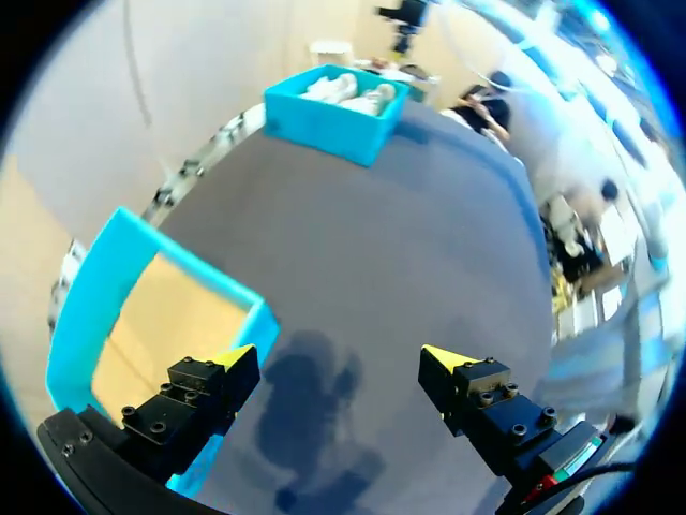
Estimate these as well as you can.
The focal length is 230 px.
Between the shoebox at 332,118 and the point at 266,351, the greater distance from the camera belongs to the shoebox at 332,118.
